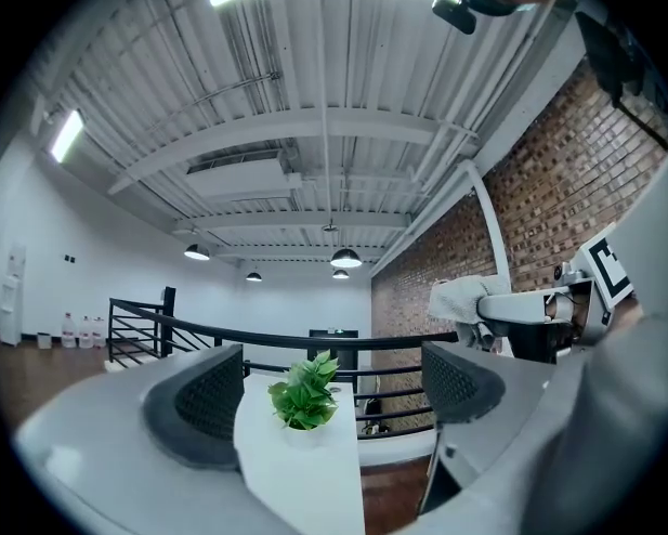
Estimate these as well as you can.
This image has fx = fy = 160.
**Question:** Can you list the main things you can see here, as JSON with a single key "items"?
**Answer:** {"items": ["potted plant", "white table", "railing", "cloth", "brick wall", "hanging lamps", "large clear bottles", "robot gripper"]}

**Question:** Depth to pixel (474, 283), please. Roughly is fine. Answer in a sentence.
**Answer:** Along the camera's viewing axis, pixel (474, 283) is 157 mm out.

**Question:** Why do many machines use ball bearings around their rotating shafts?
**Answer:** Ball bearings reduce friction, so the shaft turns smoothly and wears less.

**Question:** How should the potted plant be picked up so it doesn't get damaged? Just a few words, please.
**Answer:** Grip the pot, not the leaves.

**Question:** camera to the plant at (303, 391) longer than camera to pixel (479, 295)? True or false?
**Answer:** true

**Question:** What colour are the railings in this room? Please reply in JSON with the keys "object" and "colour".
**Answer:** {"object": "railings", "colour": "black"}

